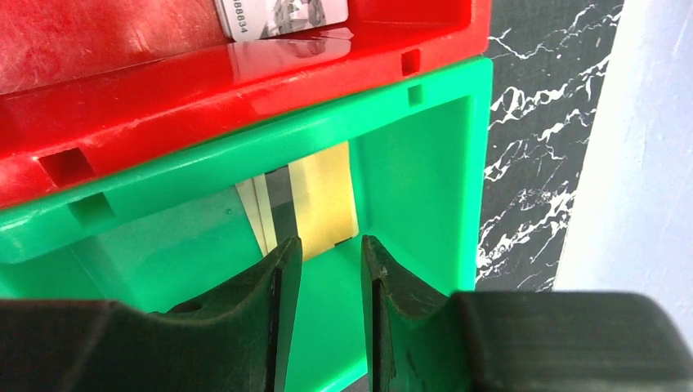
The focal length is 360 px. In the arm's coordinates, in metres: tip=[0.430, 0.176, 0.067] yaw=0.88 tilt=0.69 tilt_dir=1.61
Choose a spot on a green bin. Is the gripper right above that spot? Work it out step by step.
Green bin: at (138, 238)
Spot straight below the gripper: (283, 200)
Gap right in the image ≈ -0.068 m
Gap up in the image ≈ -0.002 m
Image right, in the arm's axes = (cos(yaw), sin(yaw)) = (cos(0.88), sin(0.88)) = (0.637, 0.771)
Image up, in the arm's axes = (-sin(yaw), cos(yaw)) = (-0.771, 0.637)
Move = gap right · image right + gap up · image up = -0.068 · (0.637, 0.771) + (-0.002) · (-0.771, 0.637) = (-0.042, -0.054) m
Goal = tip + move = (0.430, 0.176) + (-0.042, -0.054) = (0.388, 0.122) m
Distance to move = √((-0.042)² + (-0.054)²) = 0.068 m
Lined up (within 0.02 m)? 0.068 ≥ 0.02, so no
